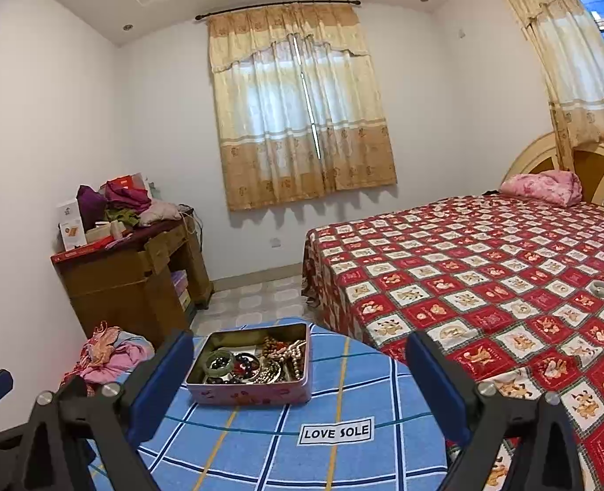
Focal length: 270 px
The segment joining the surface at (x=260, y=405) and the surface at (x=294, y=138) has a length of 7 ft.
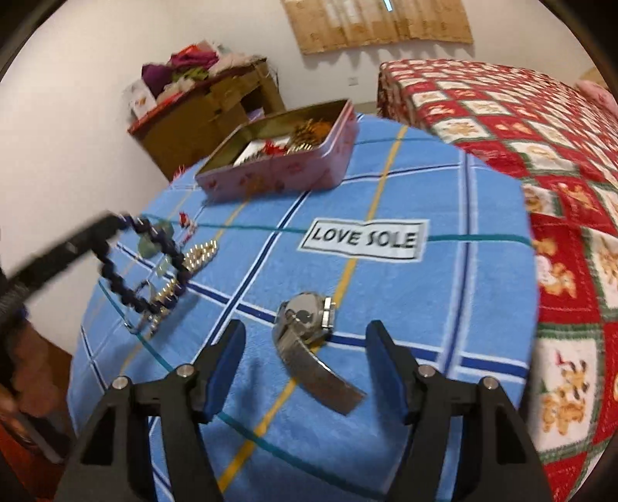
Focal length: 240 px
The segment joining the surface at (x=209, y=93) and the surface at (x=270, y=62) has a length of 4 ft.
